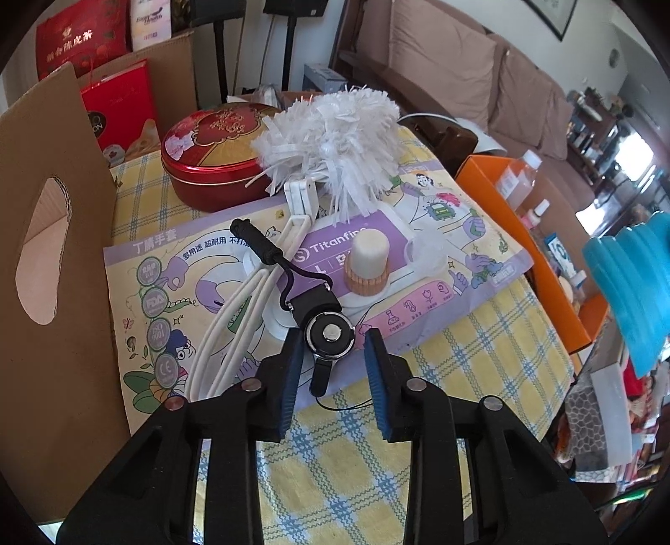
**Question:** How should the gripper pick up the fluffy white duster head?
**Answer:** Close the jaws gently around its middle, gathering enough of the soft strands to hold it without tearing them.

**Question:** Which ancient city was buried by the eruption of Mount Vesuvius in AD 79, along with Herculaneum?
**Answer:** Pompeii

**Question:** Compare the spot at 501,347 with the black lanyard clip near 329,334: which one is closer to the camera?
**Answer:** the black lanyard clip near 329,334

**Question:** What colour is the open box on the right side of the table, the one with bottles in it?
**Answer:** Orange

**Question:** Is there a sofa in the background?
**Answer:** Yes, there is.

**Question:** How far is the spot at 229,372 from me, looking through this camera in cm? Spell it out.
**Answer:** eleven centimetres

